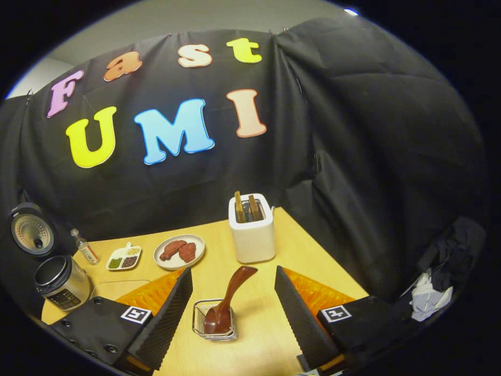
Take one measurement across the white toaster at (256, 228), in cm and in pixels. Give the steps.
True span ≈ 11.6 cm
Opposite edges: (231, 229), (273, 228)
Span in pixels = sqrt((273 - 231)^2 + (229 - 228)^2) = 42 px
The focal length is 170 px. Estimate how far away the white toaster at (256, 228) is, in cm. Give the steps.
Distance = focal length * true span / span in pixels = 170 * 11.6 / 42 = 47.0 cm
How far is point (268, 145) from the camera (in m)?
0.942
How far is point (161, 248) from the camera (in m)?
0.636
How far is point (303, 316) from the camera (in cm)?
7.0
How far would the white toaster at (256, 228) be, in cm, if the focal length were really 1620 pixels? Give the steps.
Distance = focal length * true span / span in pixels = 1620 * 11.6 / 42 = 447.4 cm
